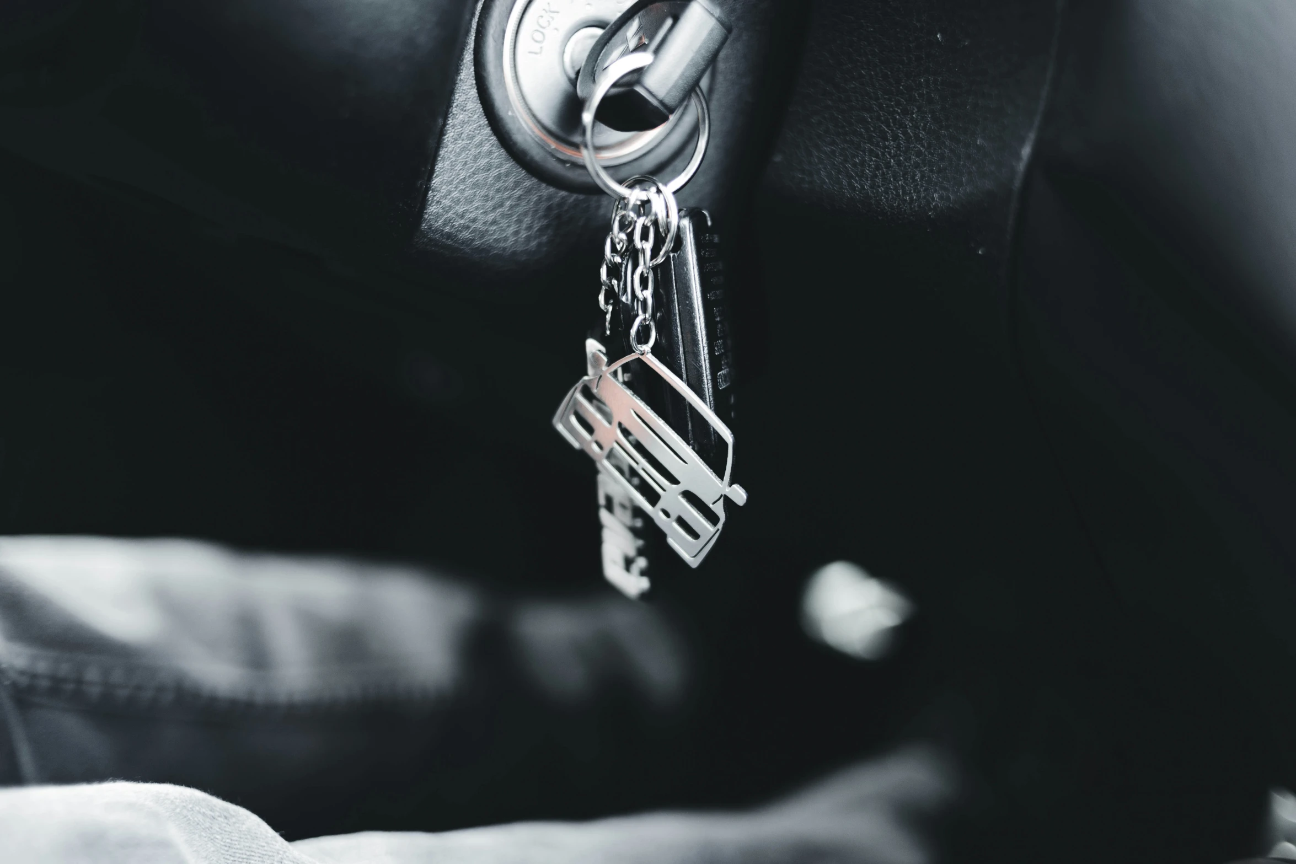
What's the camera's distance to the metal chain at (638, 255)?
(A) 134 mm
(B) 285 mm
B
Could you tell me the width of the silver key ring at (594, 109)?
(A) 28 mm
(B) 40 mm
A
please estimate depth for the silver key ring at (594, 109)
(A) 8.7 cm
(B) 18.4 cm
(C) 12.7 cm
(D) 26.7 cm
D
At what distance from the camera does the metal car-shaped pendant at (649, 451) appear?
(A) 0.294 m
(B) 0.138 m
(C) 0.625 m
A
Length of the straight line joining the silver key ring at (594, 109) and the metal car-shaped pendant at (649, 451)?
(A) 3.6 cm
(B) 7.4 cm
B
